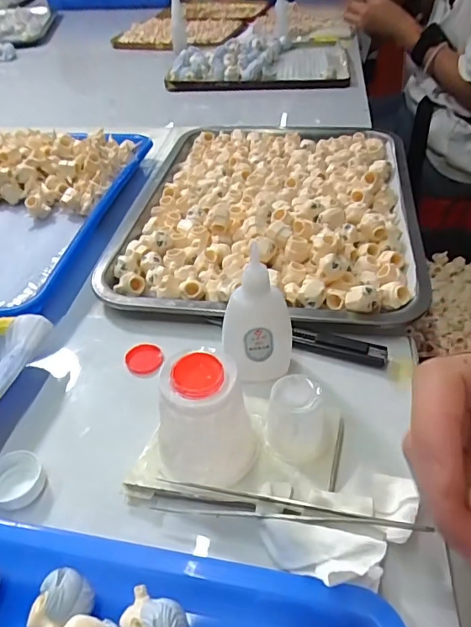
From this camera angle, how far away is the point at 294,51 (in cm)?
88.4

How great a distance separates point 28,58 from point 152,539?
3.383 feet

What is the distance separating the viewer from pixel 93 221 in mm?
431

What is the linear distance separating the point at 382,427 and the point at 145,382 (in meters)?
0.154

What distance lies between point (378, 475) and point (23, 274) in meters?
0.323

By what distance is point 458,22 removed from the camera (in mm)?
834

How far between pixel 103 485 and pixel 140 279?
17.0 centimetres

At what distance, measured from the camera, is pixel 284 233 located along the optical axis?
0.393 meters

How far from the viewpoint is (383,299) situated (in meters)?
0.358

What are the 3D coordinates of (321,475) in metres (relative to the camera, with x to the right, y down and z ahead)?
(0.047, 0.087, 0.263)

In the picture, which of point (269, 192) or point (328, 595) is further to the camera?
point (269, 192)

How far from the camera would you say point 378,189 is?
46.3 cm

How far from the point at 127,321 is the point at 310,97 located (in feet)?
1.909

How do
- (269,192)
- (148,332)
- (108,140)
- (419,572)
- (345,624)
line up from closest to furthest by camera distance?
(345,624) → (419,572) → (148,332) → (269,192) → (108,140)

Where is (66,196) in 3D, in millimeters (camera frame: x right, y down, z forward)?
(-165, -114, 475)

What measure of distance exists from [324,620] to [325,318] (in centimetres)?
19.1

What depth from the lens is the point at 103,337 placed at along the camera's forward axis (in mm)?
363

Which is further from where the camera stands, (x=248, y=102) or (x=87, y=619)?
(x=248, y=102)

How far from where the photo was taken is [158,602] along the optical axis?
0.207m

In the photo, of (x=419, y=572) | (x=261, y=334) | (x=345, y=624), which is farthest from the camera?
(x=261, y=334)

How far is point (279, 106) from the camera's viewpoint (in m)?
0.817

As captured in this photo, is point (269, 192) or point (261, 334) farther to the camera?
point (269, 192)

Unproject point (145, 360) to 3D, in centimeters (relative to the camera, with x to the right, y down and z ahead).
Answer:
(-6.3, 3.3, 33.9)
